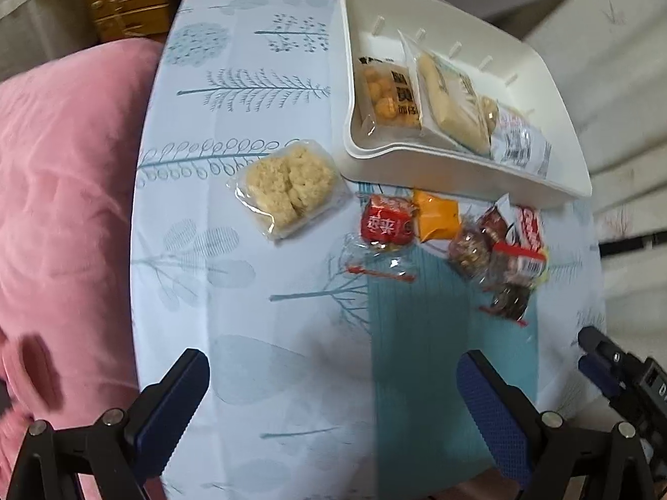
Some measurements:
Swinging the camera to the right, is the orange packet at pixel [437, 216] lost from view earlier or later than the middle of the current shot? Later
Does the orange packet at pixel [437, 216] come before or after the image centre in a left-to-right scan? After
